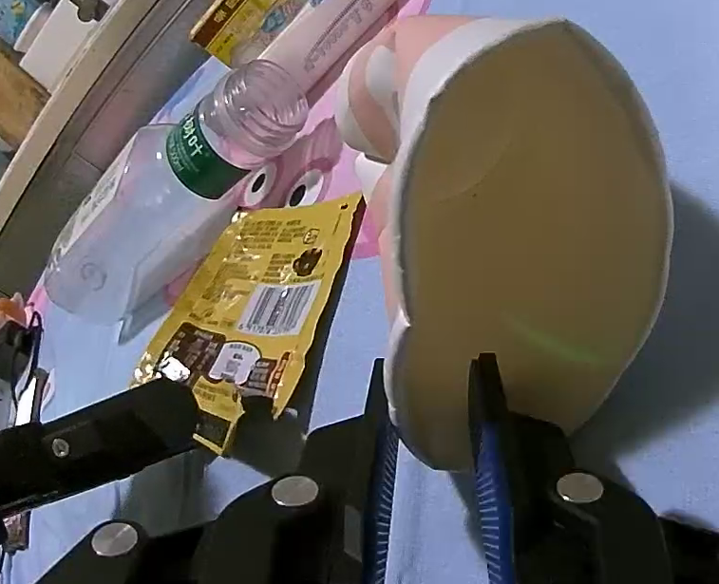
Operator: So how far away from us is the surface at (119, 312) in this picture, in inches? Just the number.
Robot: 13.3
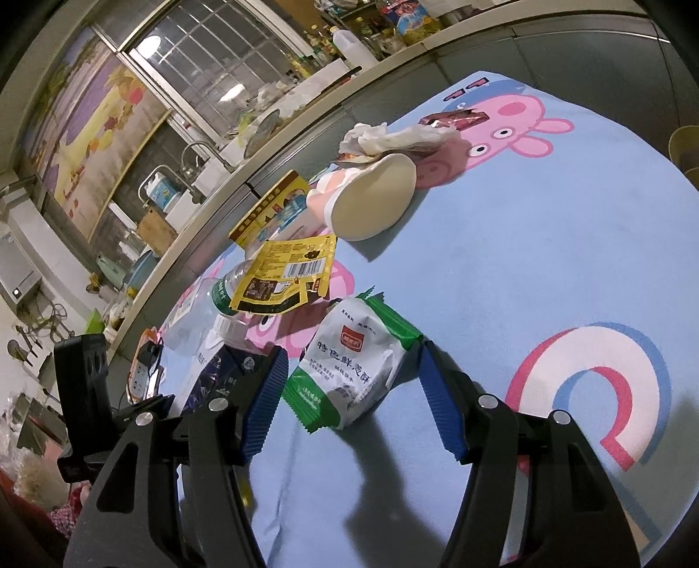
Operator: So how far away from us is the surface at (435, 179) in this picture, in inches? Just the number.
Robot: 8.2
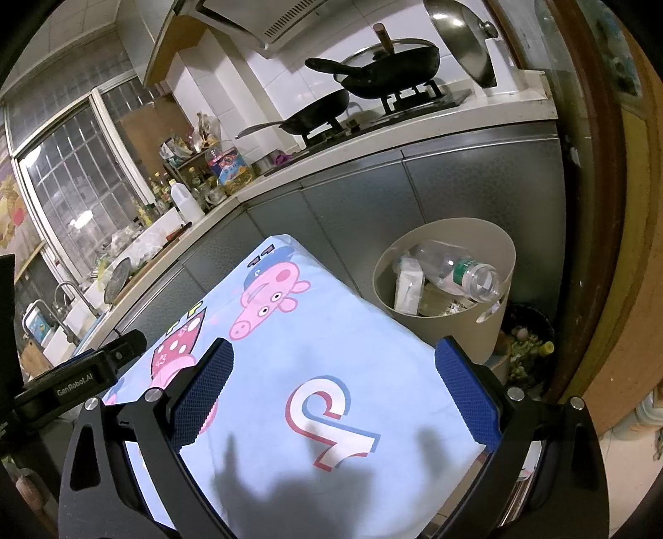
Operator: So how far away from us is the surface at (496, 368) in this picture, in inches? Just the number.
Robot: 15.4
